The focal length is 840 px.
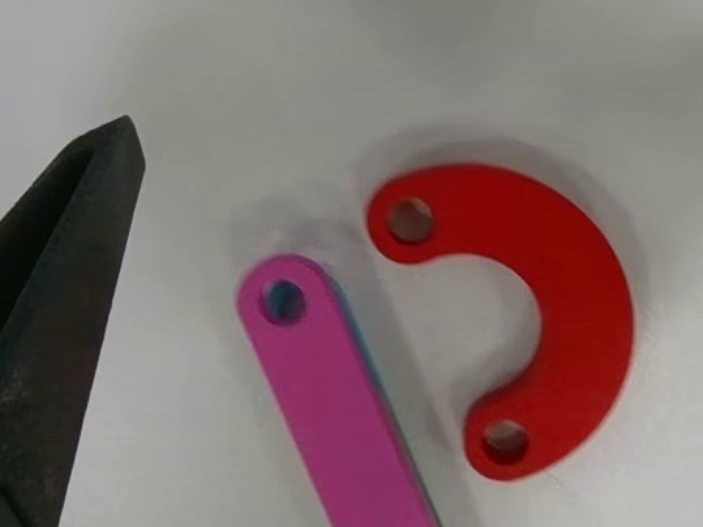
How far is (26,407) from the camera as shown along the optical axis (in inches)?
3.41

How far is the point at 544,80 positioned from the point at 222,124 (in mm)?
67

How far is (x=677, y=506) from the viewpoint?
0.596 feet

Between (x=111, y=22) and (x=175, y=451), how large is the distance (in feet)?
0.31

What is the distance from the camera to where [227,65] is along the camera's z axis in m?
0.17

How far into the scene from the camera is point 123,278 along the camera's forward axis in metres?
0.19

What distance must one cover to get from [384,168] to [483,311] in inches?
1.44

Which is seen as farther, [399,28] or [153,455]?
[153,455]

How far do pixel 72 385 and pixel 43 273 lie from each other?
1.5 centimetres

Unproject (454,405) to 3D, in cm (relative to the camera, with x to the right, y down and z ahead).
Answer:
(2.3, 3.0, 18.4)

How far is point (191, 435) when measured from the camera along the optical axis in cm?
19.6

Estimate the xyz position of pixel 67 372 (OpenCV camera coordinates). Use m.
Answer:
(-0.032, 0.012, 0.098)

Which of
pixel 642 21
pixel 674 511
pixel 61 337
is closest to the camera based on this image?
pixel 61 337

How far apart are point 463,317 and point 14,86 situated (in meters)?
0.11

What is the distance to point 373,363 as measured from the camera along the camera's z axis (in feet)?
0.61

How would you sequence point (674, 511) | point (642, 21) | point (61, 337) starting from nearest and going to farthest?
point (61, 337) < point (642, 21) < point (674, 511)

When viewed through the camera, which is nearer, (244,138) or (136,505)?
(244,138)

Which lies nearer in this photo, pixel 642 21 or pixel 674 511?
pixel 642 21

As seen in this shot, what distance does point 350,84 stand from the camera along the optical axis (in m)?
0.17

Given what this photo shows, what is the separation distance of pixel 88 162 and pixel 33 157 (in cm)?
8.3

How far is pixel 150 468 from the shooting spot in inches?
7.84

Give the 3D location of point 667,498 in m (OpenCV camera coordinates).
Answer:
(0.068, 0.050, 0.182)

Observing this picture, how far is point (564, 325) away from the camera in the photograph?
0.17 metres
